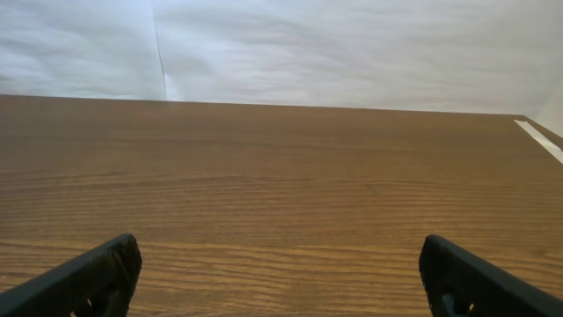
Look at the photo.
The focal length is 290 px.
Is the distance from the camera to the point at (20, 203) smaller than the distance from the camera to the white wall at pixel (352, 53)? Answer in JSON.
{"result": true}
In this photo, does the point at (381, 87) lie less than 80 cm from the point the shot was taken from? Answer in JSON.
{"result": true}
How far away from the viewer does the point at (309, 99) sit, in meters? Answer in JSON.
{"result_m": 0.614}
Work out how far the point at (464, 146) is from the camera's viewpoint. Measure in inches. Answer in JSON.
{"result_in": 20.1}
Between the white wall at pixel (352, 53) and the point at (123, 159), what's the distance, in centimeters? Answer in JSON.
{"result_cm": 44.8}
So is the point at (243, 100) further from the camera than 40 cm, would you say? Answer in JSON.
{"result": true}
